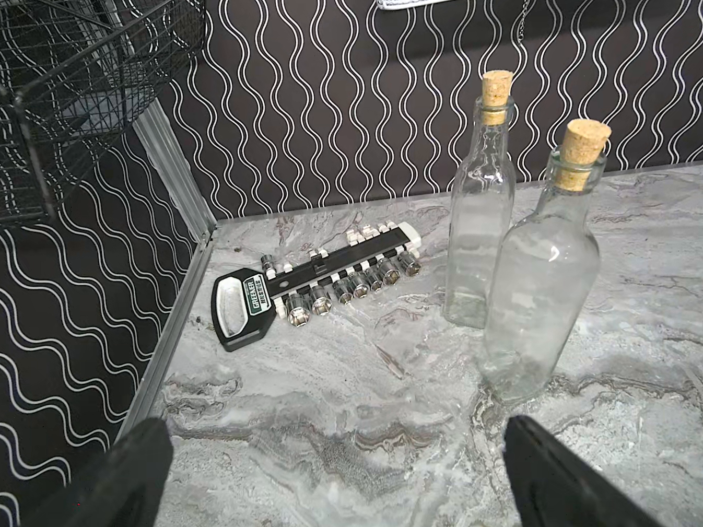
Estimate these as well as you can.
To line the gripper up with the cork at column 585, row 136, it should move 6 inches to the right and 2 inches up.
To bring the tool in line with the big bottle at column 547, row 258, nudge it right.
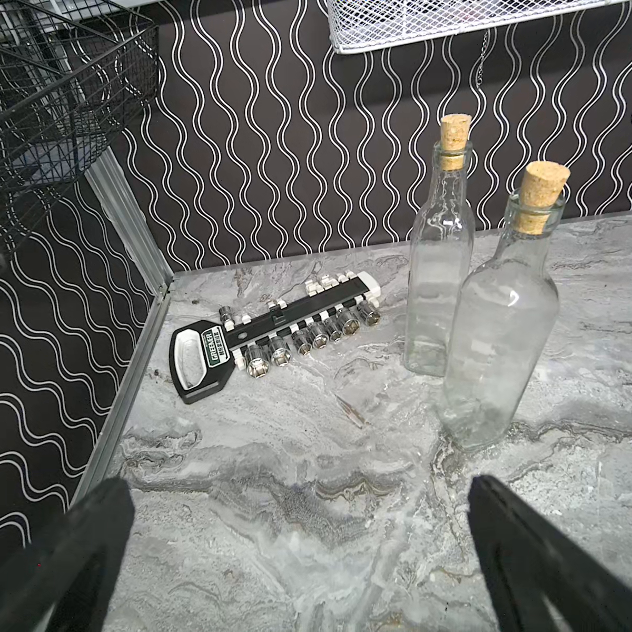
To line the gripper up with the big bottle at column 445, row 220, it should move 5 inches to the right and 0 inches up.
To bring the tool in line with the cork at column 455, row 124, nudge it right.
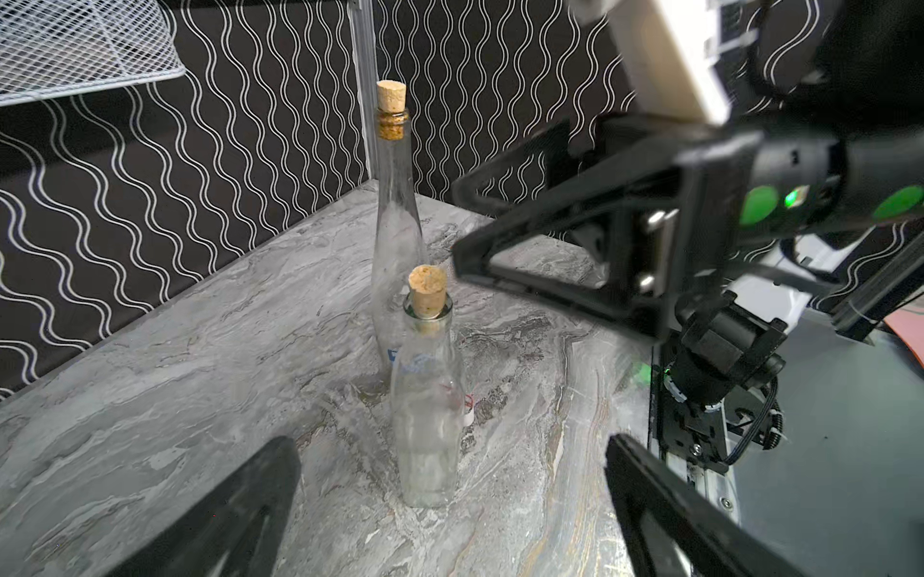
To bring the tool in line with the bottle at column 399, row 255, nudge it left.
